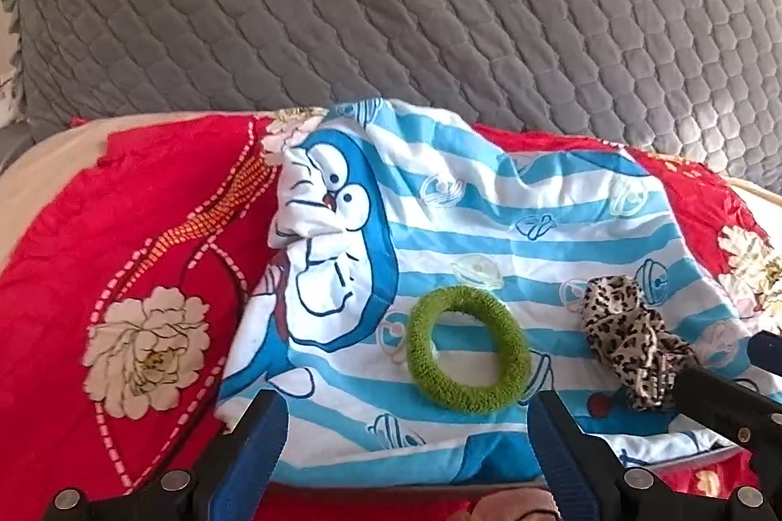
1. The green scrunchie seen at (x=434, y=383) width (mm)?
69 mm.
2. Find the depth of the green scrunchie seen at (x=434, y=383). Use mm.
212 mm.
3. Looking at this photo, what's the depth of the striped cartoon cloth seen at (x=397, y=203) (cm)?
29.7 cm.
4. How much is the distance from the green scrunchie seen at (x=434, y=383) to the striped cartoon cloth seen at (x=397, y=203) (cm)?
14.3 cm.
